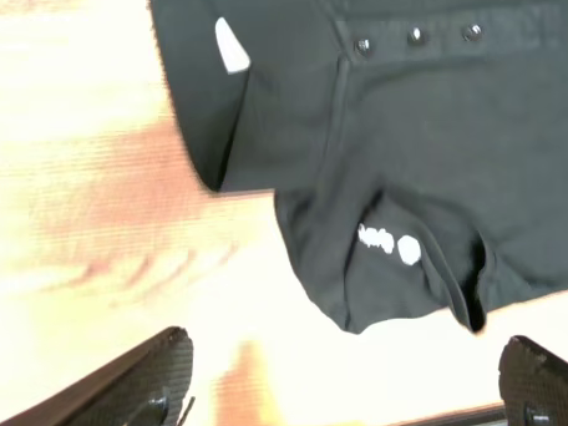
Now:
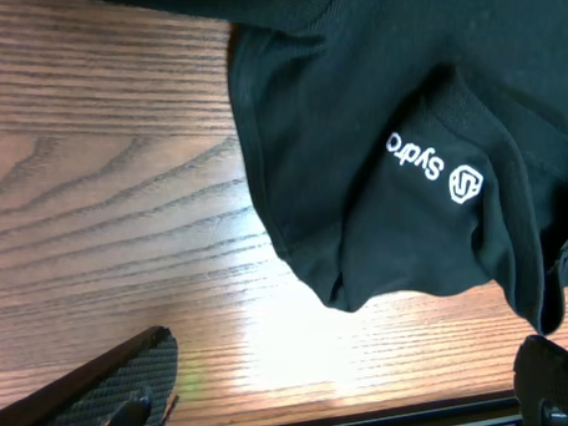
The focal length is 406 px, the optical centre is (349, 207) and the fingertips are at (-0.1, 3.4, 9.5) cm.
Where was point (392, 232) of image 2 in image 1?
[373, 282]
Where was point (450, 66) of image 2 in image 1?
[382, 190]
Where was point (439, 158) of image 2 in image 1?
[389, 233]
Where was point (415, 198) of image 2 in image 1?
[381, 260]
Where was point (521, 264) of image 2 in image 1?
[455, 289]
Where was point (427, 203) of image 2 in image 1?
[389, 262]
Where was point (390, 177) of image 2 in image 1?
[365, 250]
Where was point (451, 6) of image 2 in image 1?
[378, 162]
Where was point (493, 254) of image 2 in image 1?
[437, 289]
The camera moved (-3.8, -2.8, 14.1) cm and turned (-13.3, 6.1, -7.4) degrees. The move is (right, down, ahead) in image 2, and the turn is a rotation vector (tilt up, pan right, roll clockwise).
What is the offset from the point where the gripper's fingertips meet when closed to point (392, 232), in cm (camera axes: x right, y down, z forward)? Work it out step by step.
Match in image 1: (373, 282)
Lens distortion: small
With the camera's turn undone = (373, 282) rotated by (13.3, -6.1, 7.4) degrees = (326, 187)
Shift in x = 326 − 392 = -66 px
Pixels from centre = 326 − 349 = -23 px
Depth = (focal length × move right − pixels from centre × move ahead) ÷ shift = (406 × (-3.8) − (-23) × 14.1) ÷ (-66) = (-1542.8 − (-324.3)) ÷ (-66) = -1218.5 ÷ (-66) = 18.5 cm
Right of the camera = (x − centre x) × depth ÷ focal length = (392 − 349) × 18.5 ÷ 406 = 2.0 cm
Down from the camera = (y − centre y) × depth ÷ focal length = (232 − 207) × 18.5 ÷ 406 = 1.1 cm
Offset = (right, down, depth) − fingertips = (2.0, 1.1, 18.5) − (-0.1, 3.4, 9.5) = (2.1, -2.3, 9.0) cm
Between the fingers? no
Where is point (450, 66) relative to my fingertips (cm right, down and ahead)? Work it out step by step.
Match in image 1: (382, 190)
Lens distortion: small
With the camera's turn undone = (382, 190) rotated by (13.3, -6.1, 7.4) degrees = (347, 95)
Shift in x = 347 − 450 = -103 px
Pixels from centre = 347 − 349 = -2 px
Depth = (focal length × move right − pixels from centre × move ahead) ÷ shift = (406 × (-3.8) − (-2) × 14.1) ÷ (-103) = (-1542.8 − (-28.2)) ÷ (-103) = -1514.6 ÷ (-103) = 14.7 cm
Right of the camera = (x − centre x) × depth ÷ focal length = (450 − 349) × 14.7 ÷ 406 = 3.7 cm
Down from the camera = (y − centre y) × depth ÷ focal length = (66 − 207) × 14.7 ÷ 406 = -5.1 cm
Offset = (right, down, depth) − fingertips = (3.7, -5.1, 14.7) − (-0.1, 3.4, 9.5) = (3.8, -8.5, 5.2) cm
Between the fingers? no
